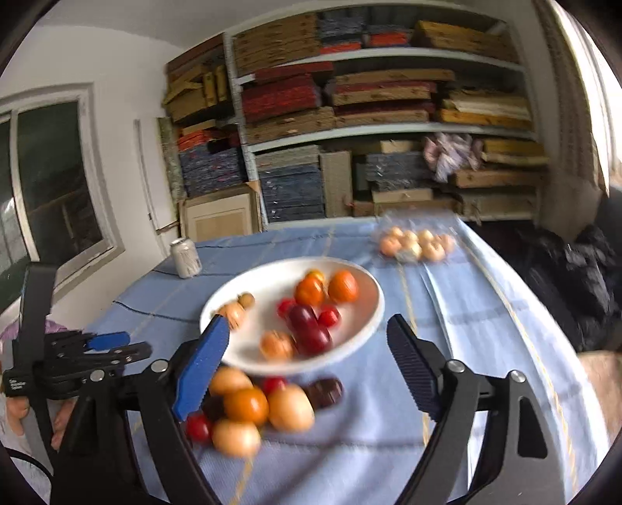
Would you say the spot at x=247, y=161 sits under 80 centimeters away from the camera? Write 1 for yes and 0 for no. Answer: 0
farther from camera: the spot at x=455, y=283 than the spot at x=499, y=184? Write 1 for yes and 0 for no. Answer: 0
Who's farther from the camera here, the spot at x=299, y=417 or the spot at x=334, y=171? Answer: The spot at x=334, y=171.
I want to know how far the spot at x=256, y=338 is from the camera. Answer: 30.6 centimeters.
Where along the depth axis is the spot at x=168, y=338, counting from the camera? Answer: 33.3 centimeters.
